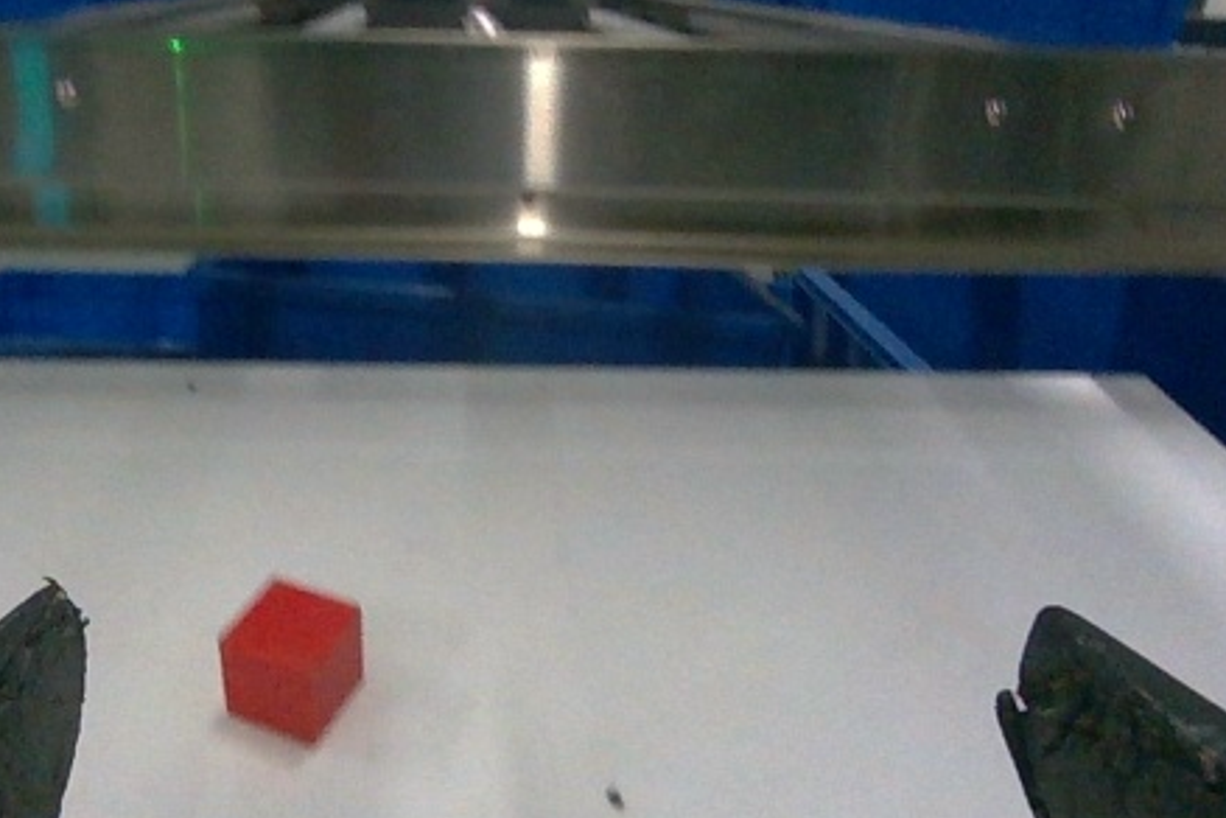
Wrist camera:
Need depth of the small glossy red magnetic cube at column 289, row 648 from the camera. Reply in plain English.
Measured from the camera, the small glossy red magnetic cube at column 289, row 648 is 358 mm away.
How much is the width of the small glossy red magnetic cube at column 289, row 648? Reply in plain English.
The small glossy red magnetic cube at column 289, row 648 is roughly 47 mm across.
